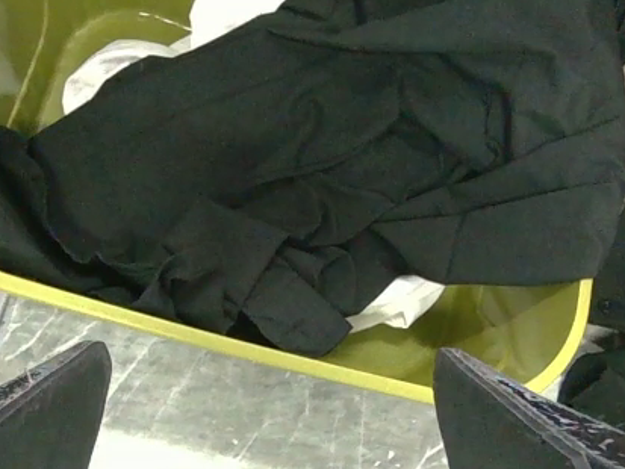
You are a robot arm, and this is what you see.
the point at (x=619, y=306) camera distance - 0.519 meters
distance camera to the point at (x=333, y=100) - 0.415 meters
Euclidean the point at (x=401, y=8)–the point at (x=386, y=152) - 0.092 meters
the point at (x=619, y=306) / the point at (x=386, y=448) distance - 0.236 meters
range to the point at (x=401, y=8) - 0.390 meters
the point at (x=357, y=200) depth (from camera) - 0.407 meters
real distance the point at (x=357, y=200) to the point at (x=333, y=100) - 0.071 meters
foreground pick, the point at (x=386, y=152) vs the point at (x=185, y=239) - the point at (x=185, y=239)
